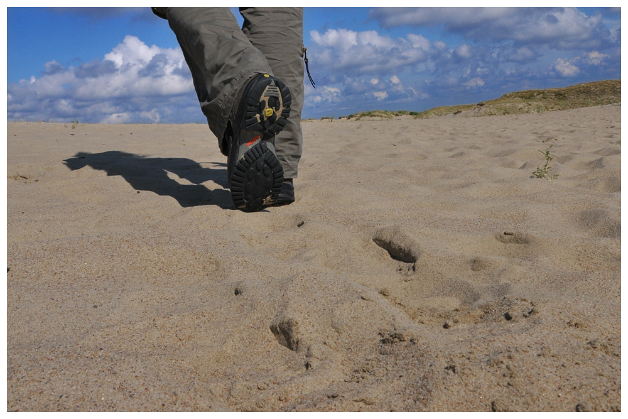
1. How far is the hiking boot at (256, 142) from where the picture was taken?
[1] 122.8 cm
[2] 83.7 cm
[1] 122.8 cm
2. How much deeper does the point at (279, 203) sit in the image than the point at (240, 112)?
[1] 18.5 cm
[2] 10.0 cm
[1] 18.5 cm
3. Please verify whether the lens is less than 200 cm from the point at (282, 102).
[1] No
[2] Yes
[2] Yes
